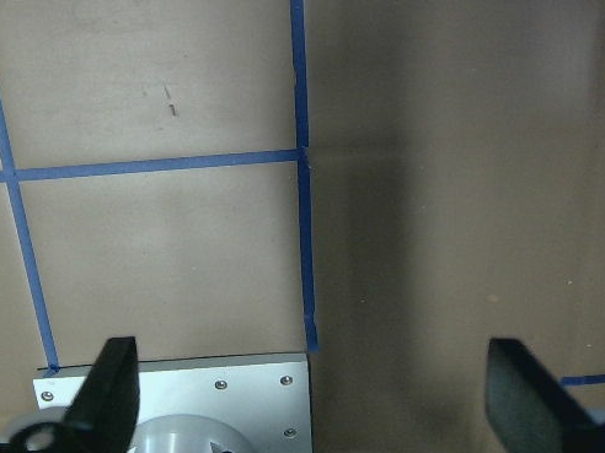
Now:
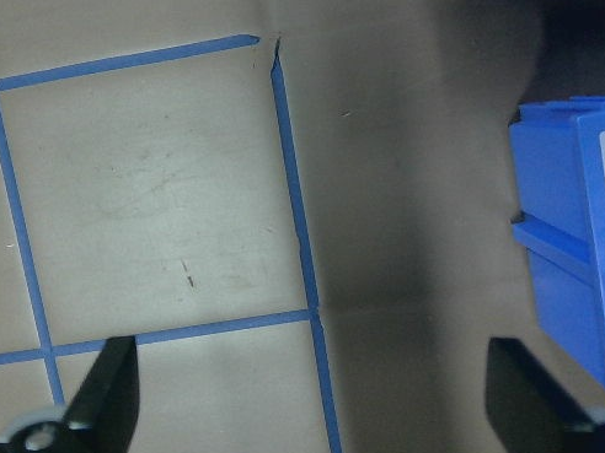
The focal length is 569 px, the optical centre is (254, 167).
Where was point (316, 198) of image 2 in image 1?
[320, 27]
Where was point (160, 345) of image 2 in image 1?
[135, 176]
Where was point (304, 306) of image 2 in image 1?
[293, 145]
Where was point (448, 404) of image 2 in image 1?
[425, 254]
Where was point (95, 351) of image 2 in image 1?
[63, 178]
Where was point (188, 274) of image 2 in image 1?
[171, 101]
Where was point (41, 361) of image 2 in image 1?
[2, 185]
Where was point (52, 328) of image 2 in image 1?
[15, 150]
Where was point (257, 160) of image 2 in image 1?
out of view
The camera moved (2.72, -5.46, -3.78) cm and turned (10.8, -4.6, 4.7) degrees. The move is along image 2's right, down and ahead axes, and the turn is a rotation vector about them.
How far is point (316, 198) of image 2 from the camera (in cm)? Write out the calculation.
In image 1: (320, 27)
Lens distortion: small
With the camera's turn undone = (320, 27) rotated by (-10.8, 4.6, -4.7) degrees = (357, 129)
Shift in y = 129 - 198 = -69 px
Pixels from centre = 129 - 167 = -38 px
Depth = (focal length * move down - pixels from centre * move ahead) / shift = (569 * (-5.46) - (-38) * (-3.78)) / (-69) = (-3106.74 - 143.64) / (-69) = -3250.38 / (-69) = 47.1 cm
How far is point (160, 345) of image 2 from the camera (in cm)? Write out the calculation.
In image 1: (135, 176)
Lens distortion: small
With the camera's turn undone = (135, 176) rotated by (-10.8, 4.6, -4.7) degrees = (186, 292)
Shift in y = 292 - 345 = -53 px
Pixels from centre = 292 - 167 = 125 px
Depth = (focal length * move down - pixels from centre * move ahead) / shift = (569 * (-5.46) - 125 * (-3.78)) / (-53) = (-3106.74 - (-472.5)) / (-53) = -2634.24 / (-53) = 49.7 cm
